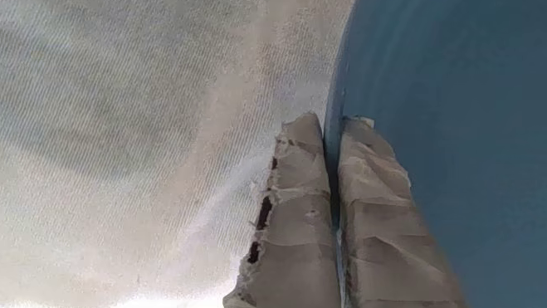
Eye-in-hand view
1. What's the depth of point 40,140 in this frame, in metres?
0.186 metres.
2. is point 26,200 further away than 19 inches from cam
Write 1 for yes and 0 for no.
0
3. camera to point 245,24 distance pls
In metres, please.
0.180 metres.
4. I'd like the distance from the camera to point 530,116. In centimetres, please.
19.0 centimetres.
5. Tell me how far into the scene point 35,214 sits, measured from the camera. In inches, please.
8.0 inches.
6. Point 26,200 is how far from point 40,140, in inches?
1.1 inches.
